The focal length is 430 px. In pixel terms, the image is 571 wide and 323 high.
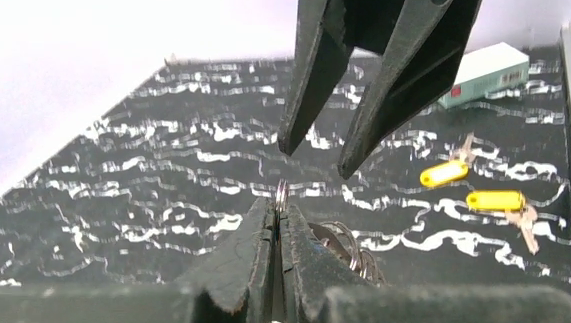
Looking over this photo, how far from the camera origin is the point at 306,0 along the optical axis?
0.177m

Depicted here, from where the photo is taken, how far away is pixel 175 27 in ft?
2.946

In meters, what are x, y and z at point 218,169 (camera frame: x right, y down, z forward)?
(-0.085, 0.010, 0.547)

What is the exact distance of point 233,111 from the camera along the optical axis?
665 mm

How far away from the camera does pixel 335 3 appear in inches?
7.10

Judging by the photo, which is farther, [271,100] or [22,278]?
[271,100]

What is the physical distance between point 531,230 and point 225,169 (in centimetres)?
33.9

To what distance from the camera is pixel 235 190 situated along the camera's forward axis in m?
0.504

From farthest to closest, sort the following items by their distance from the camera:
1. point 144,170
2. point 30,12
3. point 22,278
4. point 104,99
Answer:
1. point 104,99
2. point 30,12
3. point 144,170
4. point 22,278

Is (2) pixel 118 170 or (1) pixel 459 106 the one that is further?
(2) pixel 118 170

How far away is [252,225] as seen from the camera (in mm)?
115

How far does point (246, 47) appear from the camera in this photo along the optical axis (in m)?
0.854

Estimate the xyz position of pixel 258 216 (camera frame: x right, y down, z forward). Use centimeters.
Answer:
(-0.8, 1.6, 12.4)

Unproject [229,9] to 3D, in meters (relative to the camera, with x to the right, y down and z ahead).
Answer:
(-0.107, -0.290, 0.821)

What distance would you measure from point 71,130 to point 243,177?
0.387m

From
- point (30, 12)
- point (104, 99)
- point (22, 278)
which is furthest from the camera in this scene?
point (104, 99)

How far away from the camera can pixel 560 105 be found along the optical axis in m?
0.490

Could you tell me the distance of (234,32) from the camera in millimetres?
849

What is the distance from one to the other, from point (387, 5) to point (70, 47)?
678 millimetres

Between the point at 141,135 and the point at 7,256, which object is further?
the point at 141,135

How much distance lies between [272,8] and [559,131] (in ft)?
1.694

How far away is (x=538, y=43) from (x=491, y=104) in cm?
21.8

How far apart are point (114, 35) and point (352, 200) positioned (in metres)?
0.595
